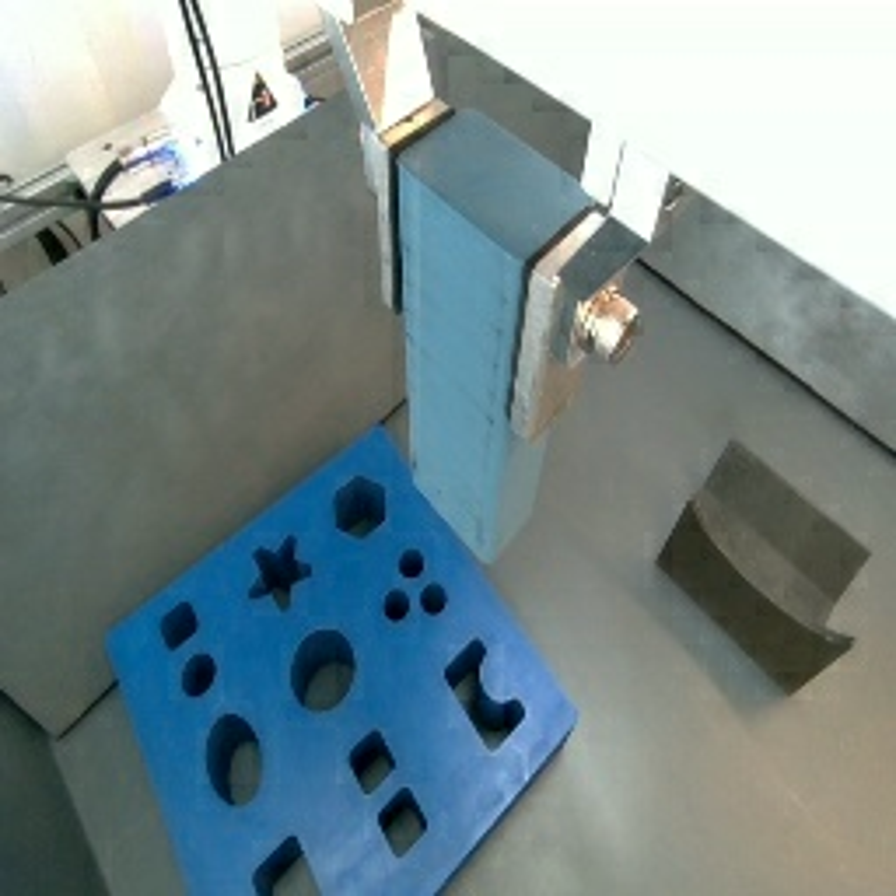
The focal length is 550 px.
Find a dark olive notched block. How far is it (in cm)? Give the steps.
Pixel: (771, 561)
Edge pixels: (714, 619), (820, 513)
Size in pixels = √((820 - 714)² + (619 - 513)²) = 150 px
Actual size ≈ 11.4 cm
Depth = focal length · actual size / size in pixels = 550 · 11.4 / 150 = 41.8 cm
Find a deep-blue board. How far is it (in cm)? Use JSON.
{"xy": [334, 666], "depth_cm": 41.1}
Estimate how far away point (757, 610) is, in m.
0.395
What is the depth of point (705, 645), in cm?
42.7
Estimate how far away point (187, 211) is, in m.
0.412
